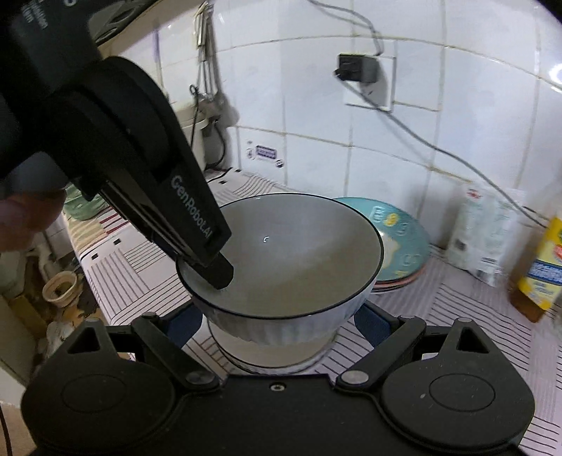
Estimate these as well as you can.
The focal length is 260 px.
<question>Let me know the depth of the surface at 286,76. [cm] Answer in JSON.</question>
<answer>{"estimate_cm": 42.6}</answer>
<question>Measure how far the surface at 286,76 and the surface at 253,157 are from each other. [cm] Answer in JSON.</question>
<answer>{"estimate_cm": 22.0}</answer>
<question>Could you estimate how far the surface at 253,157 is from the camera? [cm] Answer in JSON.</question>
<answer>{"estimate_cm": 59.9}</answer>
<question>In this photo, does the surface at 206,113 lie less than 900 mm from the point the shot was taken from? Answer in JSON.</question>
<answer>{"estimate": true}</answer>
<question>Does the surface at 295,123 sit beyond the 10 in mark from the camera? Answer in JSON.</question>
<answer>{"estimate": true}</answer>
